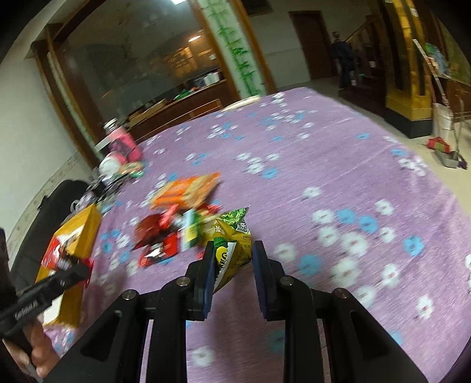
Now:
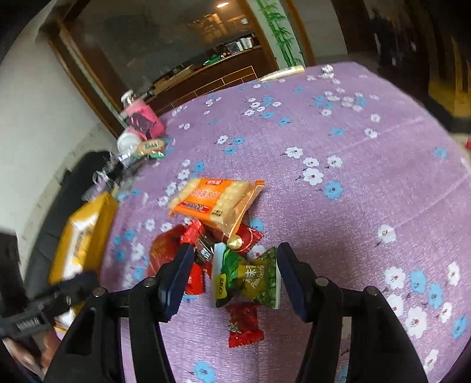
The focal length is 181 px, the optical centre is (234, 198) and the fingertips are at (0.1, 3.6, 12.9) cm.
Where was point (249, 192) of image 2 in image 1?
[209, 182]
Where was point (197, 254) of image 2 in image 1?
[172, 226]
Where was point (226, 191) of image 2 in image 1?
[193, 182]
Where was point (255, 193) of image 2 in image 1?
[213, 183]
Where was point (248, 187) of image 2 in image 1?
[208, 178]
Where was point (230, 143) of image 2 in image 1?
[196, 158]
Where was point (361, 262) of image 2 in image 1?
[291, 211]
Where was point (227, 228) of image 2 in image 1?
[192, 202]
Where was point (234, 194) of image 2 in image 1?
[198, 182]
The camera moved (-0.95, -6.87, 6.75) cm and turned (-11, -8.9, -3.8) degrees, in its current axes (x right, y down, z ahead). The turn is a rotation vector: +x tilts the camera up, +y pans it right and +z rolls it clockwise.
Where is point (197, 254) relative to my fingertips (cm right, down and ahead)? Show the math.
Match in image 1: (172, 226)
Lens distortion: small
With the camera's turn undone = (172, 226) rotated by (11, 8.9, 3.8) degrees = (202, 188)
Disparity in y = 188 - 254 = -66 px
Pixels from centre = 188 - 198 = -10 px
Depth = (focal length * move down - pixels from centre * move ahead) / disparity = (181 * (-6.87) - (-10) * 6.75) / (-66) = (-1243.47 - (-67.5)) / (-66) = -1175.97 / (-66) = 17.8 cm
Right of the camera: about -3.8 cm
Down from the camera: about 5.7 cm
From the fingertips = (right, down, depth) - fingertips = (-3.8, 5.7, 17.8) - (0.1, 3.6, 12.9) = (-3.9, 2.1, 4.9) cm
Would the fingertips close on that exact spot? no
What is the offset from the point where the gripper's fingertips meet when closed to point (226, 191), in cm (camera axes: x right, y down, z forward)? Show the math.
Match in image 1: (193, 182)
Lens distortion: small
With the camera's turn undone = (193, 182) rotated by (11, 8.9, 3.8) degrees = (223, 145)
Disparity in y = 145 - 191 = -46 px
Pixels from centre = 145 - 198 = -53 px
Depth = (focal length * move down - pixels from centre * move ahead) / disparity = (181 * (-6.87) - (-53) * 6.75) / (-46) = (-1243.47 - (-357.75)) / (-46) = -885.72 / (-46) = 19.3 cm
Right of the camera = (x - centre x) * depth / focal length = (226 - 234) * 19.3 / 181 = -0.9 cm
Down from the camera = (y - centre y) * depth / focal length = (191 - 198) * 19.3 / 181 = -0.7 cm
From the fingertips = (right, down, depth) - fingertips = (-0.9, -0.7, 19.3) - (0.1, 3.6, 12.9) = (-1.0, -4.3, 6.4) cm
Would the fingertips close on that exact spot? no
